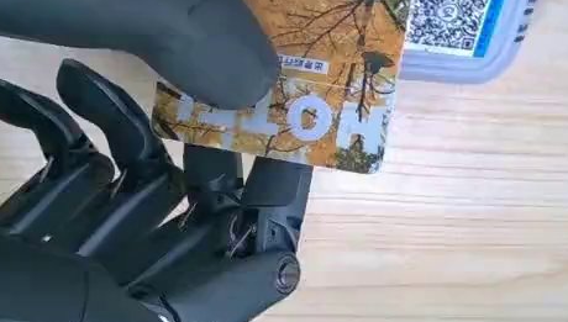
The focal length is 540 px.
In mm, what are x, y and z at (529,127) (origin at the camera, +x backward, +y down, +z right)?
(-187, -11, 84)

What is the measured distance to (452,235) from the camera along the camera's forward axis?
213 millimetres

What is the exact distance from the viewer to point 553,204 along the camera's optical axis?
0.206m

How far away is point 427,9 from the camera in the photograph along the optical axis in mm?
141

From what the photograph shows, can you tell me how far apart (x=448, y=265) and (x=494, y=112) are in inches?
2.79

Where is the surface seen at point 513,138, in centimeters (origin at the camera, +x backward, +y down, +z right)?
(-18.9, -0.8, 7.9)

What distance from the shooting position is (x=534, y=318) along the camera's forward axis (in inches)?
9.49

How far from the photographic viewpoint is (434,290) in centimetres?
23.1

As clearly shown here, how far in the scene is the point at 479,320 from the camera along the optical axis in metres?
0.241

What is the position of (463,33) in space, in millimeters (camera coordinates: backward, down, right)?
(-145, -34, 48)

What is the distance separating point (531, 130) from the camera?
18.7cm

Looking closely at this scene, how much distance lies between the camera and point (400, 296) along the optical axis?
0.763 feet

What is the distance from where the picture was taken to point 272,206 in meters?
0.131
